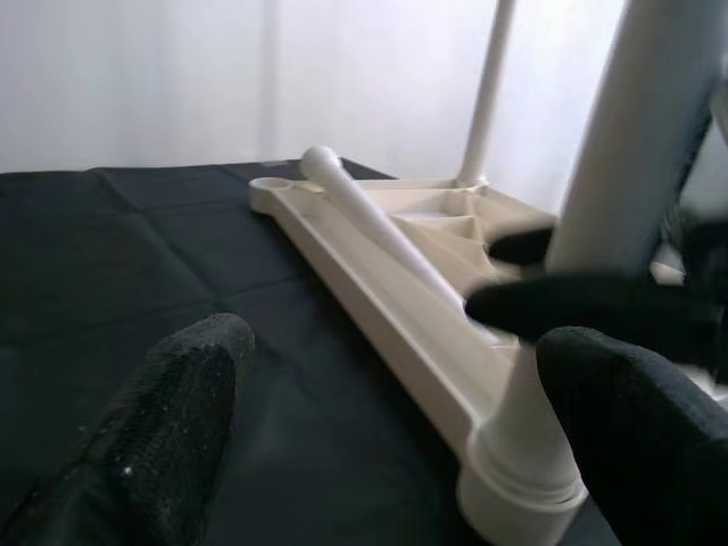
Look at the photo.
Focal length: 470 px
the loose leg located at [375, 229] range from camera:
398mm.
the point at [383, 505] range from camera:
205mm.
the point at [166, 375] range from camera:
69mm.
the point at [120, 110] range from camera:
558mm.
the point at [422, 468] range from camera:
227mm.
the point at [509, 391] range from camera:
188mm.
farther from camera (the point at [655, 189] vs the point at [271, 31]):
The point at [271, 31].
